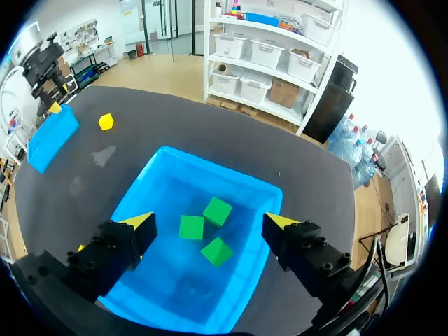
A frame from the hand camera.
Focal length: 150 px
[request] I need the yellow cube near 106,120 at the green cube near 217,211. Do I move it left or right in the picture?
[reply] right
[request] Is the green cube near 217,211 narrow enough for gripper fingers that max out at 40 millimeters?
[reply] Yes
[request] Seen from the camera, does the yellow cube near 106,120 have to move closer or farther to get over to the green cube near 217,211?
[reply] closer
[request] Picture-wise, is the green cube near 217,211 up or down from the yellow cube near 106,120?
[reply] down
